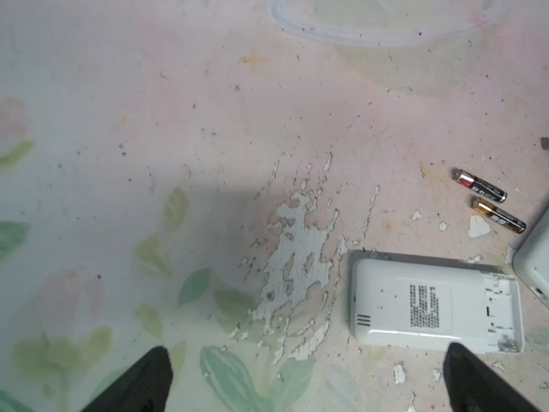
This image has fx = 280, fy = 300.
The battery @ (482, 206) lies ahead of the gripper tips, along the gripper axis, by 13.9 cm.
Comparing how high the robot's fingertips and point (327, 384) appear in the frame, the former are higher.
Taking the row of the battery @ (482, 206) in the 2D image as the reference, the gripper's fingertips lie below it.
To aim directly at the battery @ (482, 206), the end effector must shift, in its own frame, down.
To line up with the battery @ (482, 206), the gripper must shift right.
